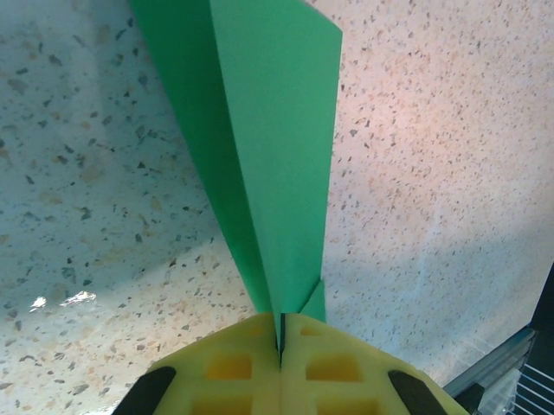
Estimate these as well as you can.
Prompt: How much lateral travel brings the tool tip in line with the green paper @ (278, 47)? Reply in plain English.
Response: The left/right gap between the gripper fingers and the green paper @ (278, 47) measures 2 millimetres left.

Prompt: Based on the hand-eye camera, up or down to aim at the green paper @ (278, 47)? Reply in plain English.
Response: In image space, the end effector points at the green paper @ (278, 47) after moving up.

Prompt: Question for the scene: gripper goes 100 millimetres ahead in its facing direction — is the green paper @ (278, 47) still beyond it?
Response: no

